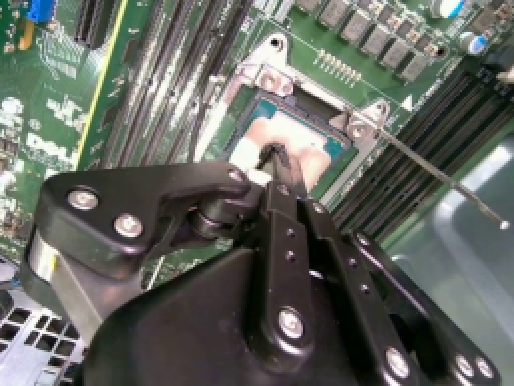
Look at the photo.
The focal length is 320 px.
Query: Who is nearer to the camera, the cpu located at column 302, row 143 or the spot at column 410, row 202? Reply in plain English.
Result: Looks like the cpu located at column 302, row 143.
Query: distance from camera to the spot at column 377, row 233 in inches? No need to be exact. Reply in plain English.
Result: Around 7 inches.
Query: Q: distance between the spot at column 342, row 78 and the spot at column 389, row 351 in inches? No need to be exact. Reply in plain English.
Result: I get 4 inches.
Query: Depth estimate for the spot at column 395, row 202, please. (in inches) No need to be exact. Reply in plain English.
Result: That's 7 inches.
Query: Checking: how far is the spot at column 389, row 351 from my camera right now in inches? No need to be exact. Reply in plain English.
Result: Close to 3 inches.
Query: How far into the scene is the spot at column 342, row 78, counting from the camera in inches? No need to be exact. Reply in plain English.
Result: That's 5 inches.
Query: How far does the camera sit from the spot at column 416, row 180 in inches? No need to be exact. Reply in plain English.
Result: Somewhere near 7 inches.
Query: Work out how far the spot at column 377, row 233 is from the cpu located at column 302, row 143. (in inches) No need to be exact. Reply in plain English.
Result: Looks like 3 inches.
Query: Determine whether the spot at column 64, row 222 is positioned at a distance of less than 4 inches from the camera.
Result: Yes.
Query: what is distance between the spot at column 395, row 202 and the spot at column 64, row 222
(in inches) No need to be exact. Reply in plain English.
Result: About 6 inches.
